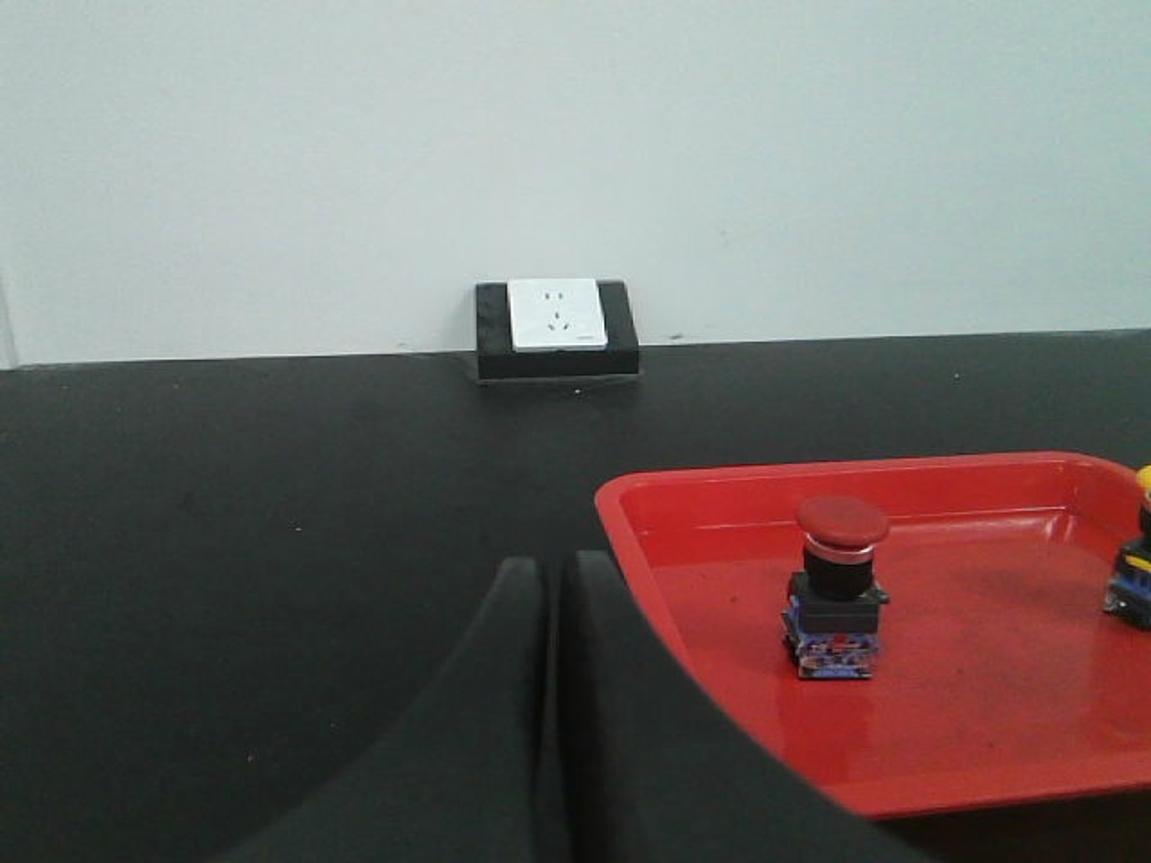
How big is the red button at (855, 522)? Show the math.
Real size ≈ 3.8 cm
Edge pixels: (799, 522), (887, 522)
Size in the image = 887 − 799 = 88 px
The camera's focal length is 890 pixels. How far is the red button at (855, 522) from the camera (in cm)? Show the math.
Distance = focal length × real size ÷ size in the image = 890 × 3.8 ÷ 88 = 38.4 cm
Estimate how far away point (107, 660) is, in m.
0.420
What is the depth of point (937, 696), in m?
0.390
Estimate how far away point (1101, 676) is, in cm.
40.2
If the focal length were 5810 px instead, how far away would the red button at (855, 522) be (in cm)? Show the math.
Distance = focal length × real size ÷ size in the image = 5810 × 3.8 ÷ 88 = 250.9 cm
